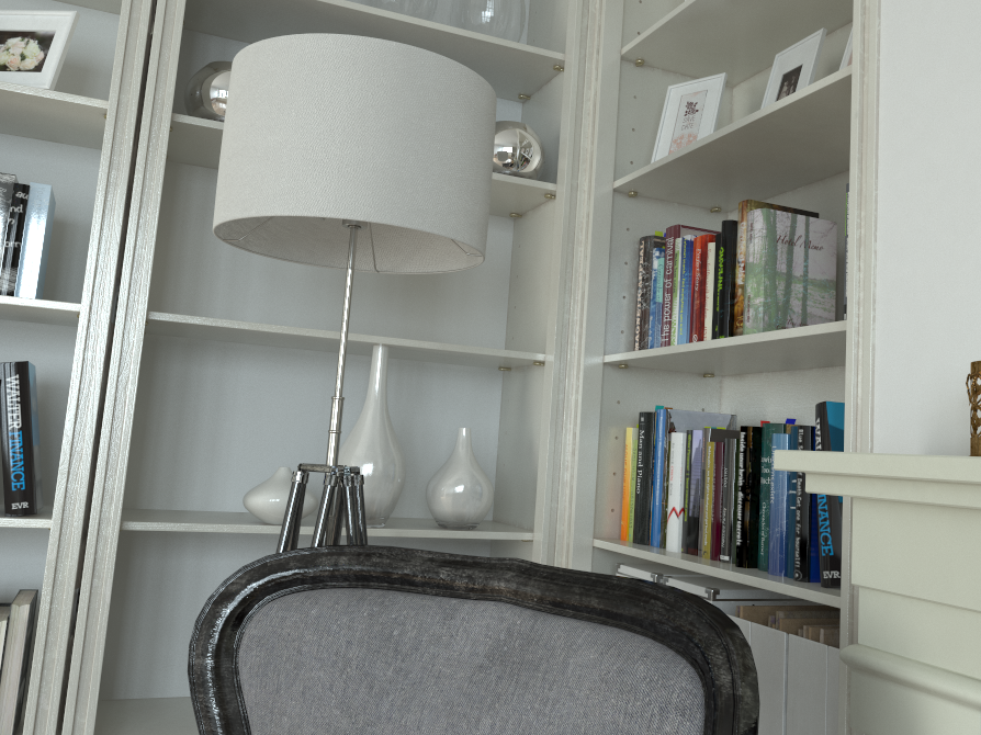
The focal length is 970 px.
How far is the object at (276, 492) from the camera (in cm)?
202.9
